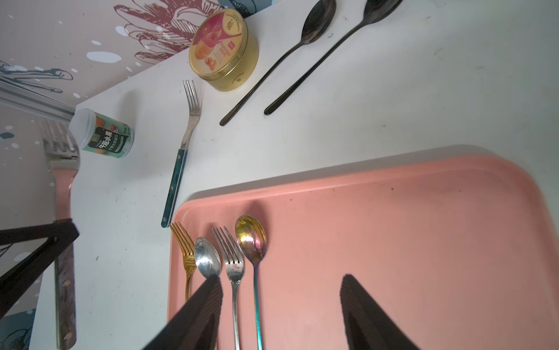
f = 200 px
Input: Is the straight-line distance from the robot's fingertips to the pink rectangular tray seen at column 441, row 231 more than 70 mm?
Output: Yes
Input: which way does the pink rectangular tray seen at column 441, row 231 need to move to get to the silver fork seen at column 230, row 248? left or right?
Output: Left
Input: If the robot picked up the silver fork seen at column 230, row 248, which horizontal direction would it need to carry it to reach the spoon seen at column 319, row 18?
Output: Right
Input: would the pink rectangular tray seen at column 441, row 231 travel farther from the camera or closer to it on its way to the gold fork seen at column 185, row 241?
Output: Farther
